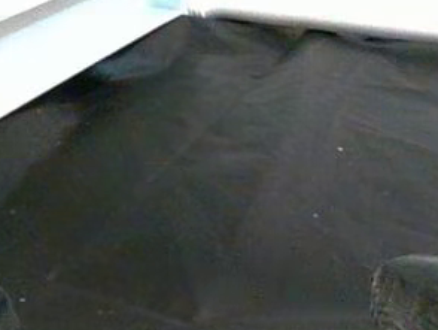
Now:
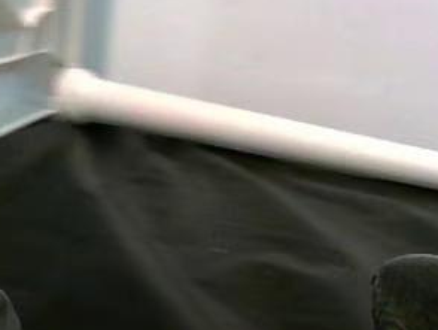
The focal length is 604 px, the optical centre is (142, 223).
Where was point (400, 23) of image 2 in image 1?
out of view
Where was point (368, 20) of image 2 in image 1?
out of view
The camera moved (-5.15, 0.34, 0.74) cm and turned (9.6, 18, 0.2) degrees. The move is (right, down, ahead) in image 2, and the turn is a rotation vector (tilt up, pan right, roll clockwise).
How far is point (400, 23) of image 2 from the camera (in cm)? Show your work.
Same point in image 1: out of view, so can't triangulate
Depth by eye ≈ 51.1 cm
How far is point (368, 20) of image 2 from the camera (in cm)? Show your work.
Same point in image 1: out of view, so can't triangulate
Depth by eye ≈ 51.6 cm
